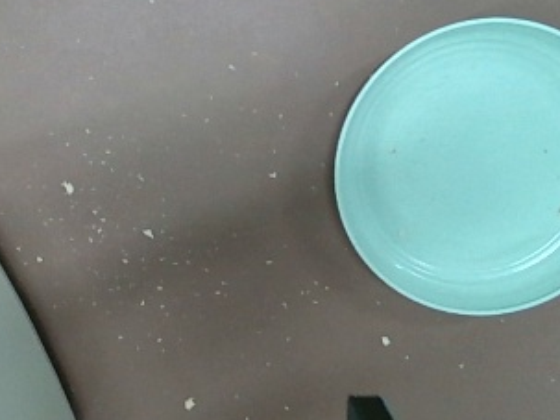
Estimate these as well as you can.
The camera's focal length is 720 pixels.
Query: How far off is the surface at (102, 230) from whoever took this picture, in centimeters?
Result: 50.5 cm
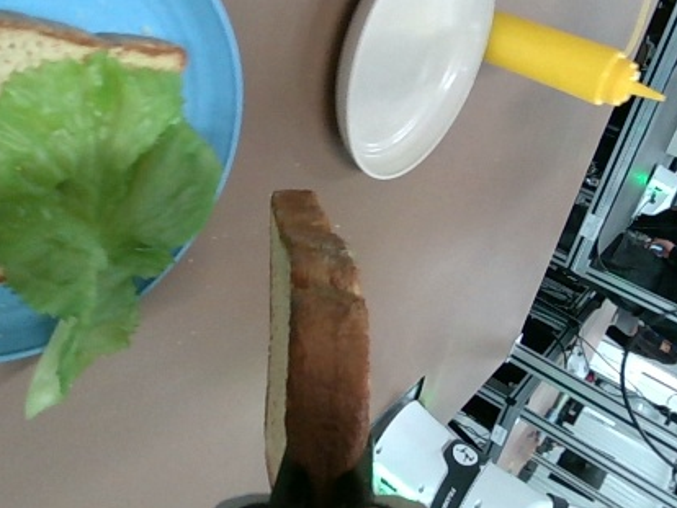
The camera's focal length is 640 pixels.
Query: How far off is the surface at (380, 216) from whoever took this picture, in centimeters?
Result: 62.6 cm
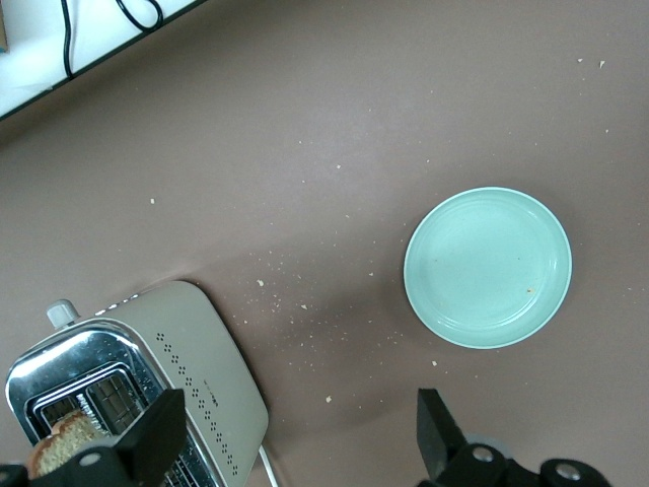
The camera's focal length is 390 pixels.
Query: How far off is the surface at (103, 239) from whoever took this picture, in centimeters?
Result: 52.4 cm
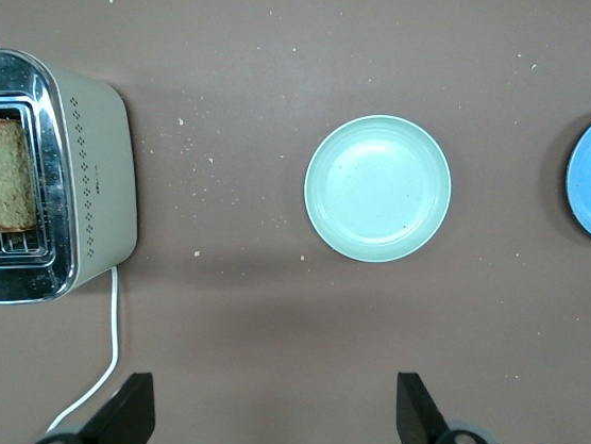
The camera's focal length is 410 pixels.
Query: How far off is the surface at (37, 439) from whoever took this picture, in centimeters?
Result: 64.2 cm
